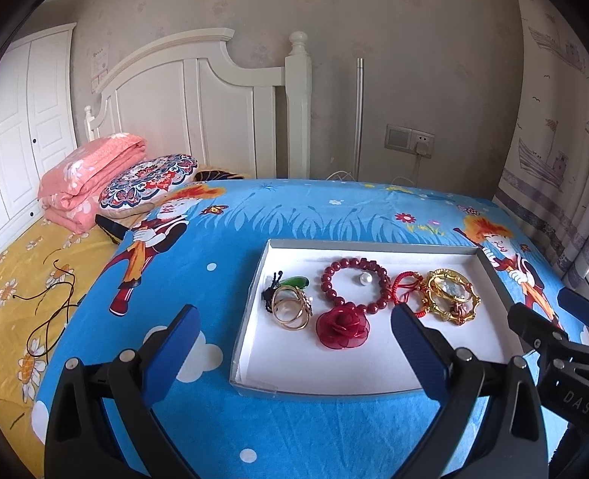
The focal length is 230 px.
what is distance of the green leaf brooch seen at (x=298, y=282) to the camera
(in cm)
=> About 24.4 cm
Give me the depth of point (x=414, y=285). (in cm)
=> About 23.8 cm
How far do you reckon point (x=306, y=384) is from the shallow white tray seen at (x=334, y=374) (cm)?
=> About 2.4 cm
How far into the scene is the shallow white tray seen at (x=334, y=374), counting from the camera (cm)?
=> About 16.8 cm
What depth does the camera see the white headboard seen at (x=206, y=106) at (cm)?
=> About 75.8 cm
Okay, point (x=311, y=334) versus the patterned pillow seen at (x=149, y=178): which one's closer to the camera?
=> Point (x=311, y=334)
From where the camera is, is point (x=306, y=384) the more distant one compared to point (x=392, y=181)? True or false?
=> False
